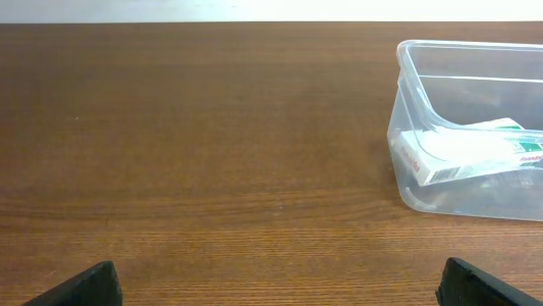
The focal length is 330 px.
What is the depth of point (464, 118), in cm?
34.9
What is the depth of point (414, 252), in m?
0.259
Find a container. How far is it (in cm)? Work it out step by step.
Pixel: (469, 83)
Opposite edges: (496, 216), (503, 44)
Apparent size = sqrt((503 - 496)^2 + (216 - 44)^2) = 172 px
Real size: about 15.7 cm
Distance = focal length * real size / apparent size = 330 * 15.7 / 172 = 30.1 cm
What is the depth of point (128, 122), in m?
0.370
